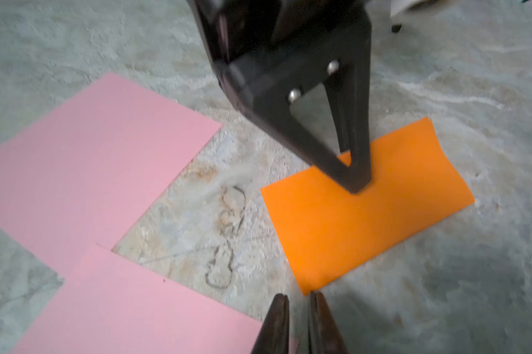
- how should u move the fingers to reach the pink paper at (123, 326) (side, height, depth)
- 8.0 cm left, 1.1 cm down, 0.0 cm forward
